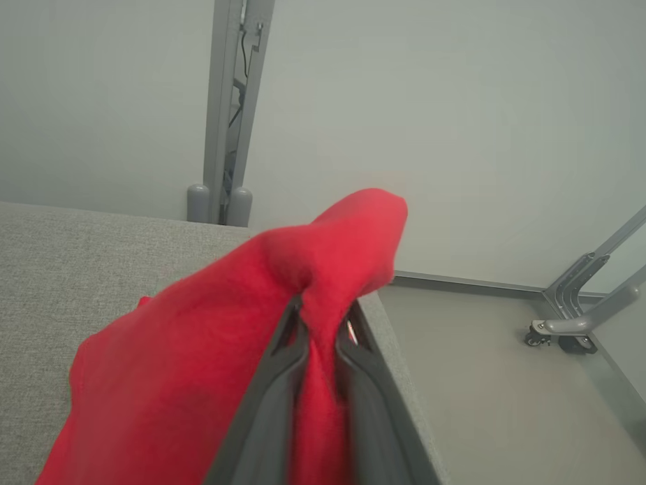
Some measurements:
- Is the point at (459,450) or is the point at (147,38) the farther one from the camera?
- The point at (459,450).
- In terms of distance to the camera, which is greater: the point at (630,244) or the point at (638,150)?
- The point at (630,244).
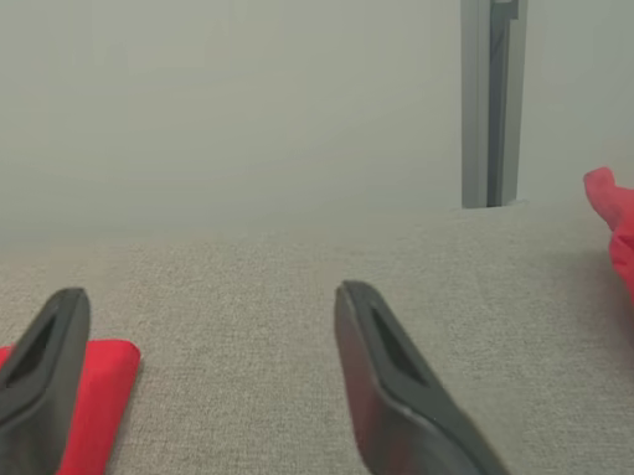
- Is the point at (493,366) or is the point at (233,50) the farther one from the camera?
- The point at (233,50).
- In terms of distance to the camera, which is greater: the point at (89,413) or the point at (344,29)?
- The point at (344,29).
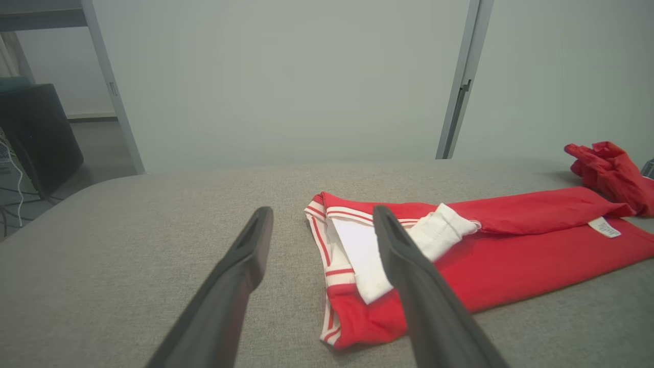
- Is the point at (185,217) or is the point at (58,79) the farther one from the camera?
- The point at (58,79).
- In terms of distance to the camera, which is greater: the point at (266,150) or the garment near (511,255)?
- The point at (266,150).
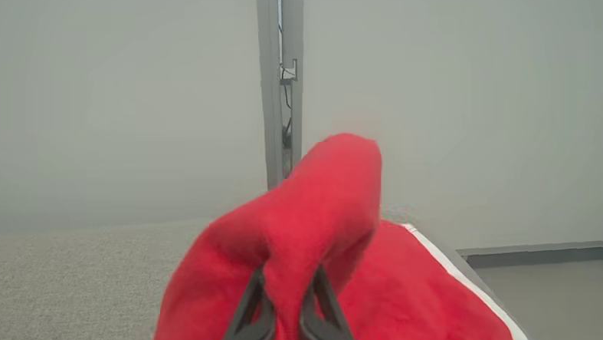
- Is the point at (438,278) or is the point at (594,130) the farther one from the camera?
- The point at (594,130).
